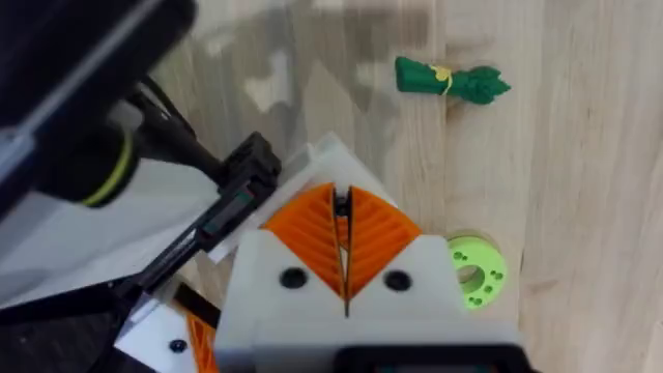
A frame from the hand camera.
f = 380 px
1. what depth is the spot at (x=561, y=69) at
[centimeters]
36.6
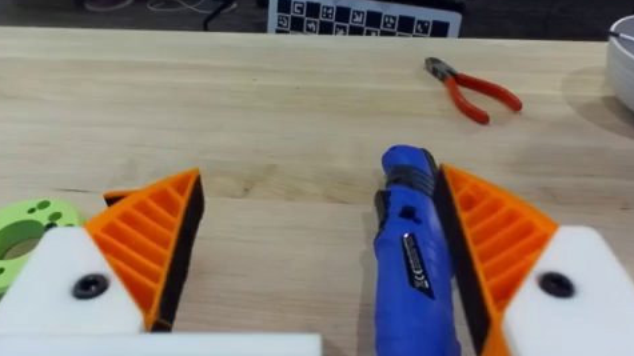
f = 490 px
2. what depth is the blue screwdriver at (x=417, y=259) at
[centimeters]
30.7
